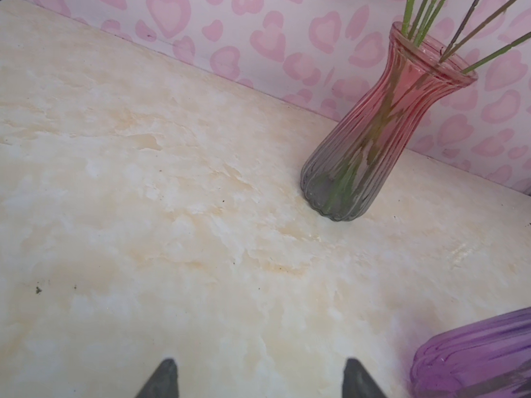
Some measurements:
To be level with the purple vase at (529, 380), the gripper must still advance 3.6 inches.
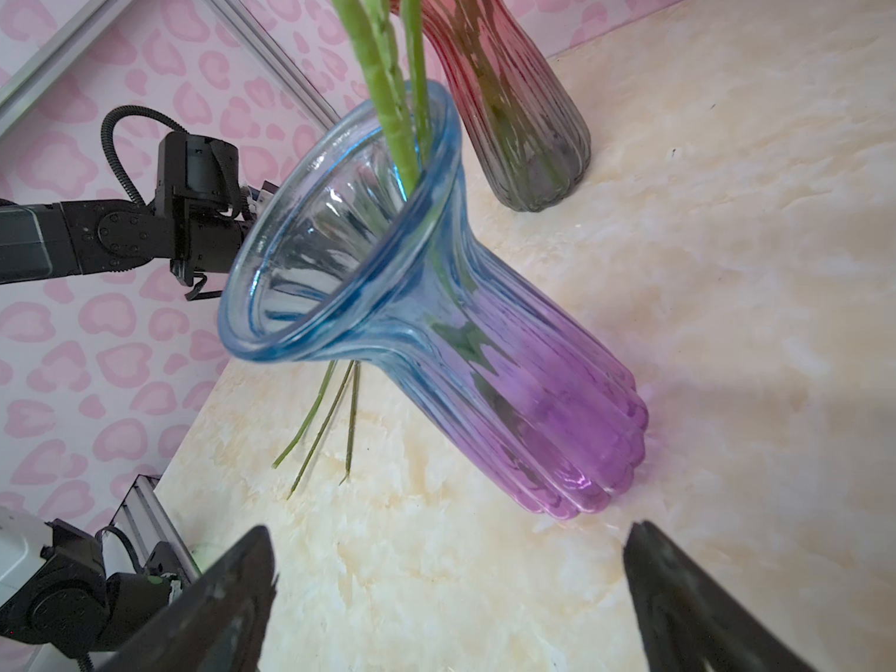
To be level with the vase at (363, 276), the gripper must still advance 1.0 inches.
